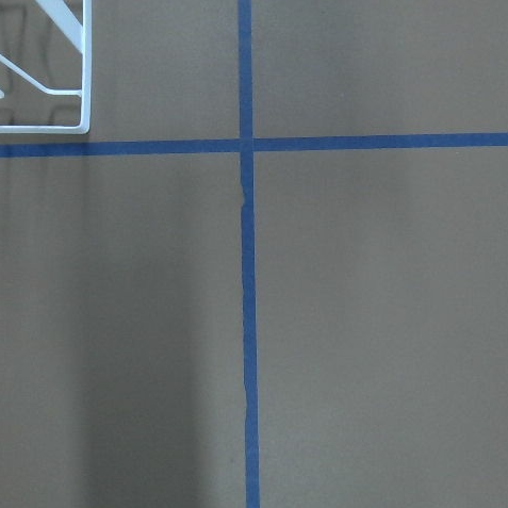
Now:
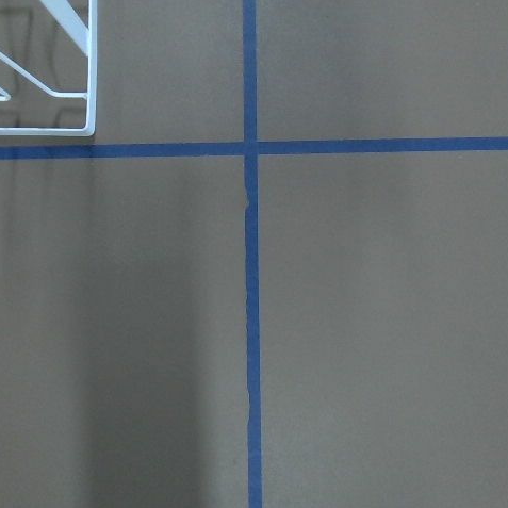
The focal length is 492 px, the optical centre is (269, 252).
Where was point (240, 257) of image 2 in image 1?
[236, 254]
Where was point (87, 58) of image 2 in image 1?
[82, 55]
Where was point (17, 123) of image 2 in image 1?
[11, 120]
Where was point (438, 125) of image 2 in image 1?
[434, 121]
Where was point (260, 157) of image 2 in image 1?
[256, 154]
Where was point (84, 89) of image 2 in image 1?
[79, 87]
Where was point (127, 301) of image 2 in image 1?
[123, 300]
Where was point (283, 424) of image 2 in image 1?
[281, 422]
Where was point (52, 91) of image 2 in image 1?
[46, 88]
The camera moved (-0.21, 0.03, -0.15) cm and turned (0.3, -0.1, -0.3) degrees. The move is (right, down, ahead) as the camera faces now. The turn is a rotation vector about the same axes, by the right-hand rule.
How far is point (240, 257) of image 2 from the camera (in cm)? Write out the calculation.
In image 1: (236, 254)
Lens distortion: small
With the camera's turn undone = (236, 254) rotated by (-0.3, 0.1, 0.3) degrees = (237, 256)
Parallax in x = 237 - 240 = -3 px, too small to triangulate
Estimated depth ≈ 36.7 cm
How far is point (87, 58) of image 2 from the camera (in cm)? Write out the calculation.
In image 1: (82, 55)
Lens distortion: small
With the camera's turn undone = (82, 55) rotated by (-0.3, 0.1, 0.3) degrees = (84, 57)
Parallax in x = 84 - 87 = -3 px, too small to triangulate
Estimated depth ≈ 37.1 cm
